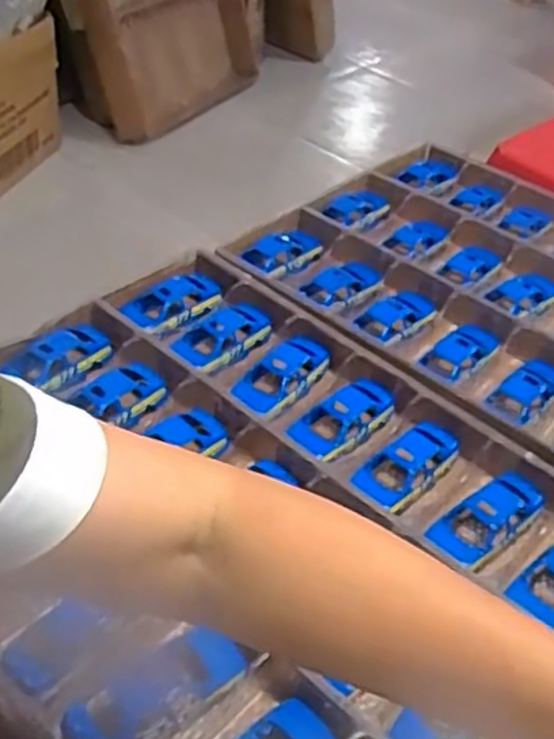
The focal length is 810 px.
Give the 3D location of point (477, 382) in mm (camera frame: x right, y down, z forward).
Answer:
(211, 13, 854)

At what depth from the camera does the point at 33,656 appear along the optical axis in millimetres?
551

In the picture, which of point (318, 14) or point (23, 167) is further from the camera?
point (318, 14)

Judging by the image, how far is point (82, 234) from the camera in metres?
2.030

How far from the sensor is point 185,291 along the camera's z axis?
88.7 cm

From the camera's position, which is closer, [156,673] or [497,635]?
[497,635]

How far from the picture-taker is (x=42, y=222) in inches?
80.43

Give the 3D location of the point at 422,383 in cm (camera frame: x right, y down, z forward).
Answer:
(13.9, 1.4, 77.6)

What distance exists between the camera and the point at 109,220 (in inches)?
79.36

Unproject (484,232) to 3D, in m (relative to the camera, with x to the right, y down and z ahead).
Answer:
(0.260, -0.171, 1.021)

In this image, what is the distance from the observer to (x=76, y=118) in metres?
2.279

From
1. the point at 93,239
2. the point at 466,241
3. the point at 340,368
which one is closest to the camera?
the point at 340,368

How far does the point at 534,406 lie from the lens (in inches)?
32.34

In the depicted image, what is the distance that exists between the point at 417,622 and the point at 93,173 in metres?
1.880

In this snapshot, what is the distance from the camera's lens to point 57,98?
2181 millimetres

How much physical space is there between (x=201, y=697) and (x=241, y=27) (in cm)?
234.3

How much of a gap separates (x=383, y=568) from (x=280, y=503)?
0.049 metres

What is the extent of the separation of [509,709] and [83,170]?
1916 millimetres

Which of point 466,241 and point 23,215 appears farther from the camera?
point 23,215

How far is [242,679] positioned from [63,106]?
2064 mm

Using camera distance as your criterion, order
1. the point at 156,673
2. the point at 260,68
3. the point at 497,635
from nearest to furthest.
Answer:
1. the point at 497,635
2. the point at 156,673
3. the point at 260,68

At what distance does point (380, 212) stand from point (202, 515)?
0.815m

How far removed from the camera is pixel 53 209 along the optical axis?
2035 millimetres
